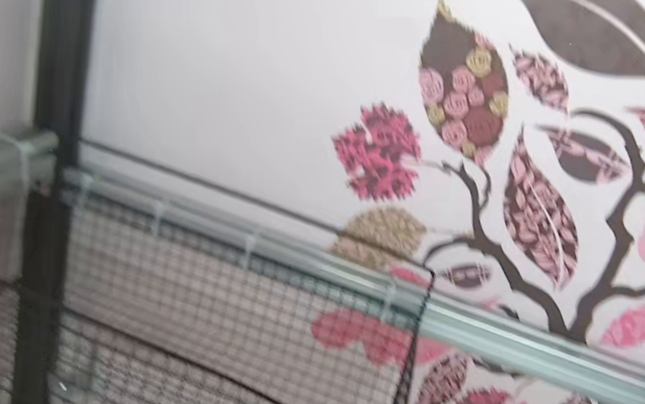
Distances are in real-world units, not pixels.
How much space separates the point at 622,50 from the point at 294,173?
0.299 m

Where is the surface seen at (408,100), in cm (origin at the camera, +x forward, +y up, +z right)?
(45.4, 8.4, 7.7)

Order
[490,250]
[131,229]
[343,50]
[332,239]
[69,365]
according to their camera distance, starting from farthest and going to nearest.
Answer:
[69,365], [131,229], [332,239], [490,250], [343,50]

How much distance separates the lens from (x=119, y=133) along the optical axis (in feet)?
1.760

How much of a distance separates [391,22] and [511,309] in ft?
0.895

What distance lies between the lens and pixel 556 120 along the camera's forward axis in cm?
42.5

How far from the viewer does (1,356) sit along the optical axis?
616 mm

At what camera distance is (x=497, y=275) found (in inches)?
19.40

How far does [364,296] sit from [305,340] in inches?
4.41

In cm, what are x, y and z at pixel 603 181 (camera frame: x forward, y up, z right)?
(43.3, 1.7, 24.0)

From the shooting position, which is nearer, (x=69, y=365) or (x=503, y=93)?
(x=503, y=93)

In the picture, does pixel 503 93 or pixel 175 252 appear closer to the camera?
pixel 503 93

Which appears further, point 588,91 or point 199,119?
point 199,119

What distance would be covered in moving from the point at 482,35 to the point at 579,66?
81 mm

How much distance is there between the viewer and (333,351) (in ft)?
1.878

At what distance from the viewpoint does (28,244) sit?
1.874 ft

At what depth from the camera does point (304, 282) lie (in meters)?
0.514

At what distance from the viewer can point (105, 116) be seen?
1.750 feet

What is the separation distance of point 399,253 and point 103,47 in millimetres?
327

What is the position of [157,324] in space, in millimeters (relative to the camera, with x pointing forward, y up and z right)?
(616, -117, -172)

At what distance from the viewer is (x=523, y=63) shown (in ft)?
1.363

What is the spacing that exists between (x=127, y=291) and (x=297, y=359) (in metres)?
0.193

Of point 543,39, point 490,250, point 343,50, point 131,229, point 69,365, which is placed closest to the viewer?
point 543,39
